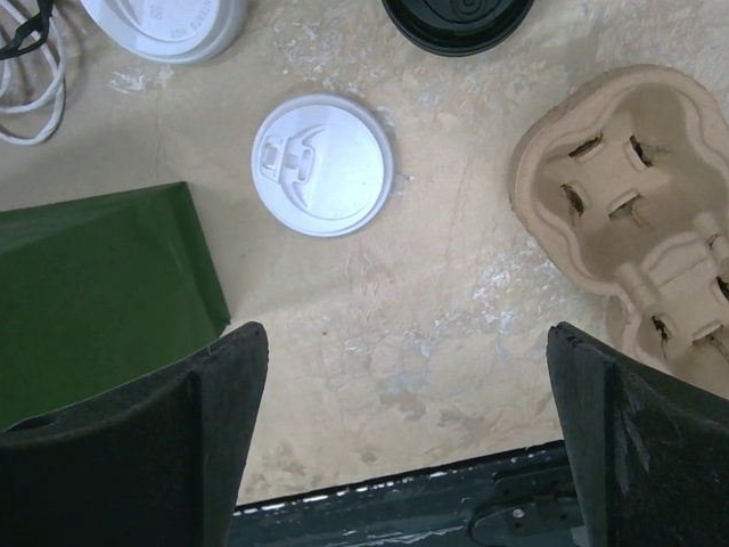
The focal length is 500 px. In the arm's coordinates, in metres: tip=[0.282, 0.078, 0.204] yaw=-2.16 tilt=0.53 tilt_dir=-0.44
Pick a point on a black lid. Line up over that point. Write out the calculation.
Black lid: at (455, 27)
Where the gripper would land: (436, 197)
Error right in the picture ≈ 0.011 m
Error up in the picture ≈ 0.097 m
Picture right, in the arm's axes = (cos(yaw), sin(yaw)) = (cos(-2.16), sin(-2.16)) = (-0.556, -0.831)
Picture up, in the arm's axes = (-sin(yaw), cos(yaw)) = (0.831, -0.556)
Move = error right × picture right + error up × picture up = 0.011 × (-0.556, -0.831) + 0.097 × (0.831, -0.556) = (0.074, -0.063) m
New position = tip + move = (0.282, 0.078) + (0.074, -0.063) = (0.356, 0.015) m
Distance to move = √(0.074² + (-0.063)²) = 0.097 m
Lined up before moving (within 0.02 m)? 0.097 ≥ 0.02, so no
